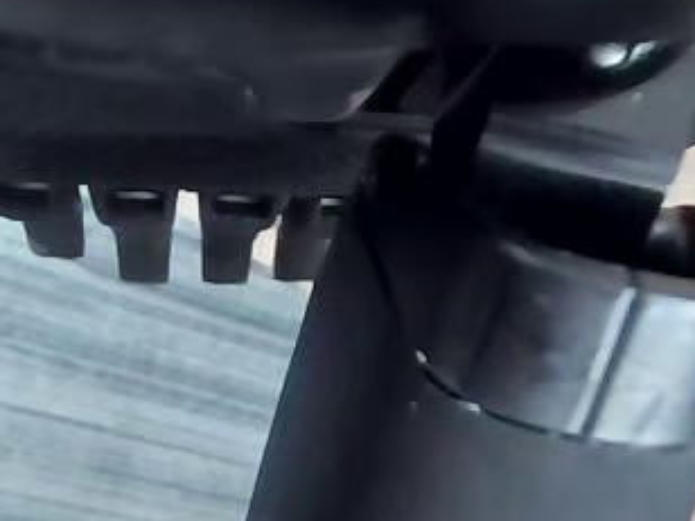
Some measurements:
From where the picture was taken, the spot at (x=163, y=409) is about 21.2 in away.
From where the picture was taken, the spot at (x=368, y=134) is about 3.1 in away.
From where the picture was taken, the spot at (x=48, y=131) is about 2.8 in away.
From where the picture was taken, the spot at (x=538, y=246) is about 1.7 in away.
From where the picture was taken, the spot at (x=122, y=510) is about 19.2 in away.
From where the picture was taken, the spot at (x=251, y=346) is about 24.0 in away.
